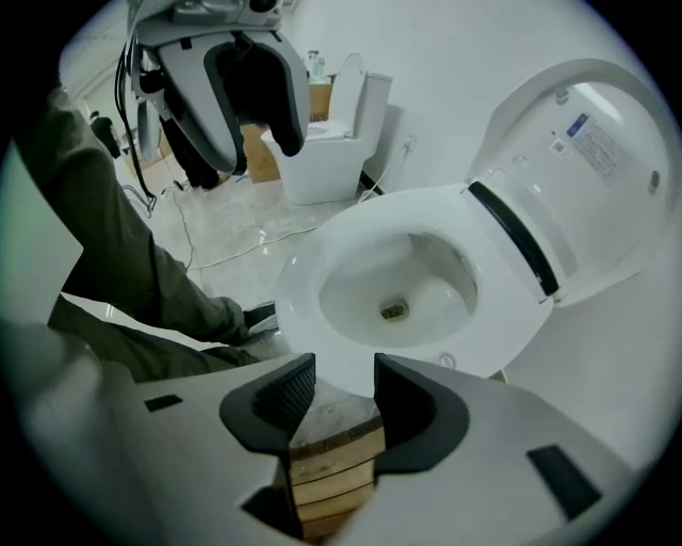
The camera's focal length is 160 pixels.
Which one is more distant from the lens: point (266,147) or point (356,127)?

Point (266,147)

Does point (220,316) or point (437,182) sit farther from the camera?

Point (437,182)

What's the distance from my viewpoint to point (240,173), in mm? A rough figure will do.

About 82 millimetres

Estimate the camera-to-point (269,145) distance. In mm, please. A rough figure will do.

About 616 millimetres

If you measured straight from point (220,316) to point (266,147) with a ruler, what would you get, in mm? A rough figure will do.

About 1078 millimetres

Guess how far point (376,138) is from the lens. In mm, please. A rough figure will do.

About 695 millimetres

